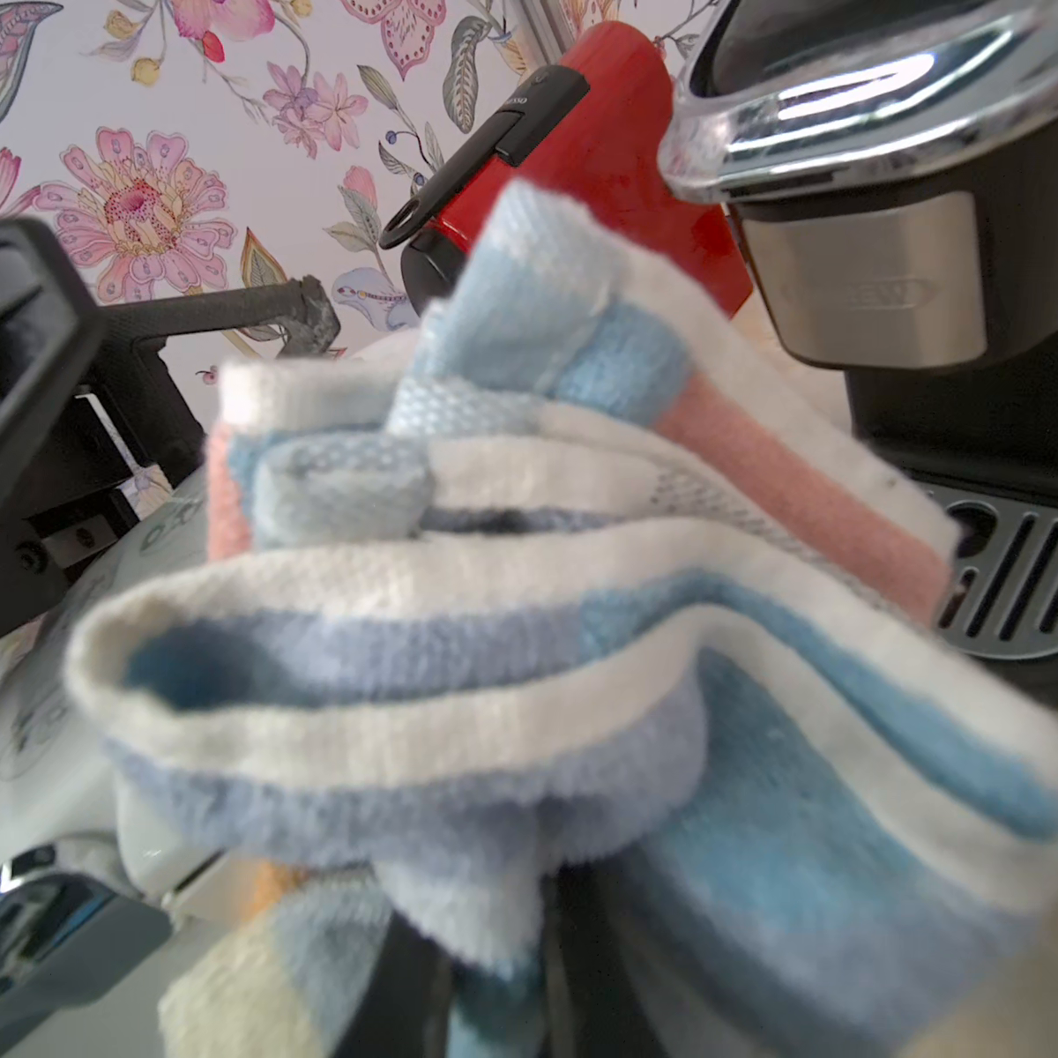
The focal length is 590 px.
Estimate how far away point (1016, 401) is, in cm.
23.2
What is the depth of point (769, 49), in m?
0.14
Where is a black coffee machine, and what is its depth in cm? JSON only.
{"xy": [1002, 182], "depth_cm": 11.3}
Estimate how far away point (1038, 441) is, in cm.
23.9
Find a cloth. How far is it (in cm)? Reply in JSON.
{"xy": [509, 487], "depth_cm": 6.6}
